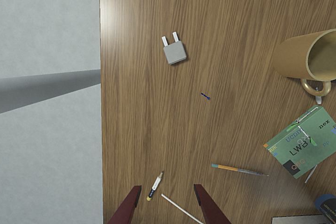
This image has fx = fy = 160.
side-to-side offset of the mug at x=321, y=57 from fingertips
Give it in cm. Round it. Format: JSON Positive means right.

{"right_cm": 29}

How far must I push the gripper forward so the fingertips line up with the plug at x=318, y=98 (cm)? Round it. Format: JSON

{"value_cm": 19}

Hey, is the bolt at x=208, y=98 within 60cm of your fingertips right now? Format: JSON

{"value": true}

